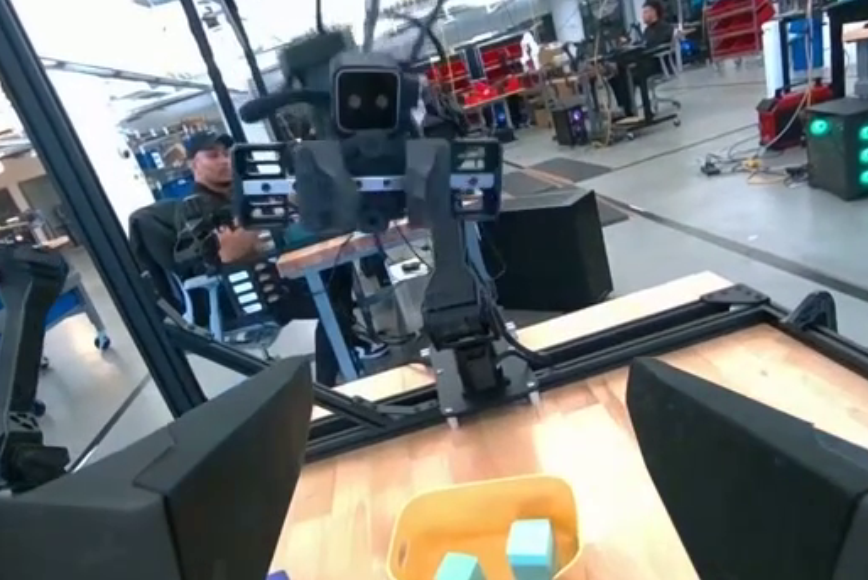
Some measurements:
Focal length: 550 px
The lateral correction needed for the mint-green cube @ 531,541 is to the right.
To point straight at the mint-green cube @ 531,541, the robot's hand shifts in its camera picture down.
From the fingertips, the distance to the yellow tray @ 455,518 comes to 0.410 m.
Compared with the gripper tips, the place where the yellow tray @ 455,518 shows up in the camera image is lower.
